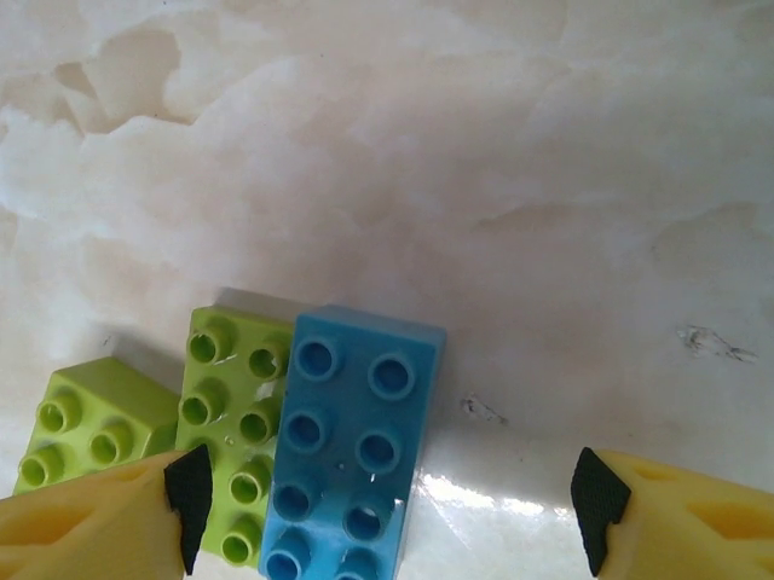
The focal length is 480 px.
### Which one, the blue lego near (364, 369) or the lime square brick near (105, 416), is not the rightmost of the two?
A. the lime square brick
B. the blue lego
A. the lime square brick

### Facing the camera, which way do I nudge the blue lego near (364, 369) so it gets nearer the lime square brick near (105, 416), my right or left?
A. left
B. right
B. right

